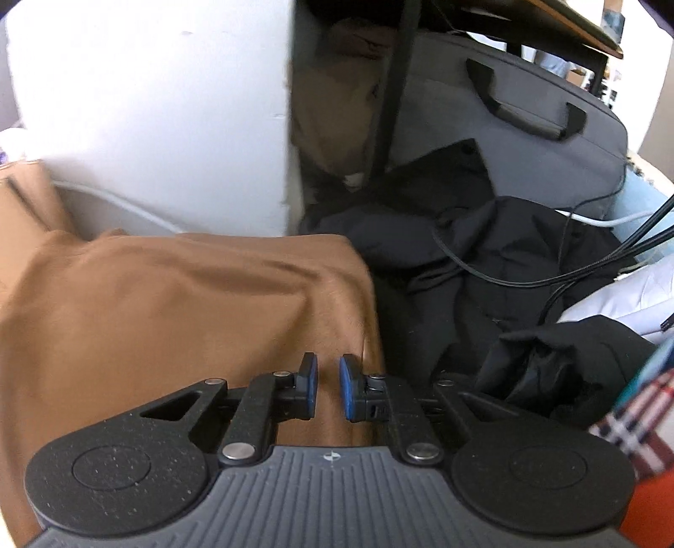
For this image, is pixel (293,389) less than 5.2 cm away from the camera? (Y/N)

N

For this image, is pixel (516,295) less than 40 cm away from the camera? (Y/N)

Y

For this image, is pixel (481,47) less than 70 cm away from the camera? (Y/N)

Y

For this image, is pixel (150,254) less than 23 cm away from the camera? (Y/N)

Y

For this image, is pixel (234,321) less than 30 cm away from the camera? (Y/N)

Y

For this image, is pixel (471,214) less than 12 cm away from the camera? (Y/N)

N

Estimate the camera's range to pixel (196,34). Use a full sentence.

The range from the camera to pixel (196,34) is 13.6 cm.

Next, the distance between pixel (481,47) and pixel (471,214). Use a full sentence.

Pixel (481,47) and pixel (471,214) sit about 25.9 cm from each other.

